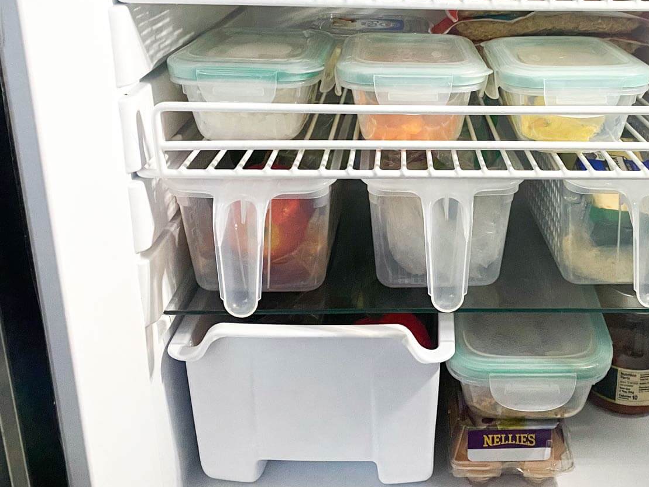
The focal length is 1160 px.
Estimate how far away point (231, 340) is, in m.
0.998
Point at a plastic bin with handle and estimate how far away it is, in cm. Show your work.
Pixel: (312, 394)
Opposite edges: (189, 386), (436, 402)
Size in the image = √((436 − 189)² + (402 − 386)²) = 248 px
Real size ≈ 21.9 cm
Distance = focal length × real size ÷ size in the image = 1160 × 21.9 ÷ 248 = 102.4 cm
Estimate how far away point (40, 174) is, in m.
0.791
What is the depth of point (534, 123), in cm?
98.9
